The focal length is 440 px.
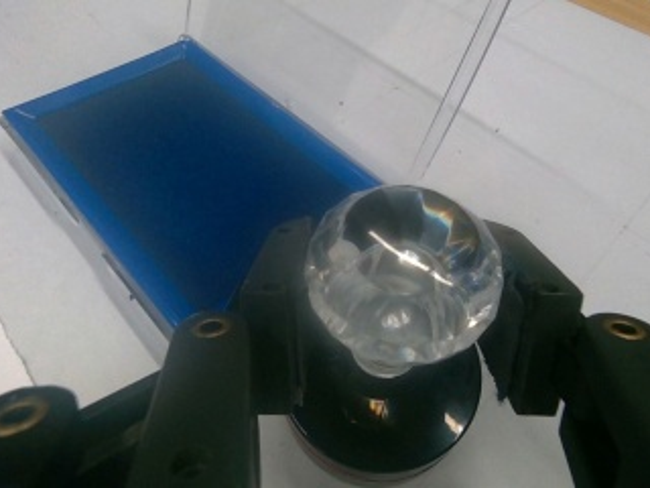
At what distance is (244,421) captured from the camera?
54 mm

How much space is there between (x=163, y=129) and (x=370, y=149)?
8.4 centimetres

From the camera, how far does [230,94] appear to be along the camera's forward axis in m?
0.19

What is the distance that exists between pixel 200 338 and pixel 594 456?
6.1 cm

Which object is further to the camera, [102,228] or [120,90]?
[120,90]

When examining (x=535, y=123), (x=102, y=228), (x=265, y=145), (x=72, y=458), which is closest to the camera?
(x=72, y=458)

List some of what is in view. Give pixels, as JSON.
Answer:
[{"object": "stamp", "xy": [399, 275]}]

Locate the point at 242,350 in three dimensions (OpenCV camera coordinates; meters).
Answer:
(-0.012, 0.016, 0.067)

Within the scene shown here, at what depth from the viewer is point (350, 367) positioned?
0.09 m

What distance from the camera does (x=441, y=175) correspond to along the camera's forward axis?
0.594 feet

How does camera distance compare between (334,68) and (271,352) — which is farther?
(334,68)

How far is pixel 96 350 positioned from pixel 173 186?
0.193 feet

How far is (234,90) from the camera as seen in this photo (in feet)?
0.62

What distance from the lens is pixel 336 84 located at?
0.714 ft

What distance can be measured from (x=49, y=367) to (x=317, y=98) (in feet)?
0.49

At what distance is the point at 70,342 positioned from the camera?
14.0 cm

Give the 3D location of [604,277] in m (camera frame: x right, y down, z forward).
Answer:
(0.101, 0.012, 0.152)

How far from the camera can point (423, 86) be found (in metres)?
0.22
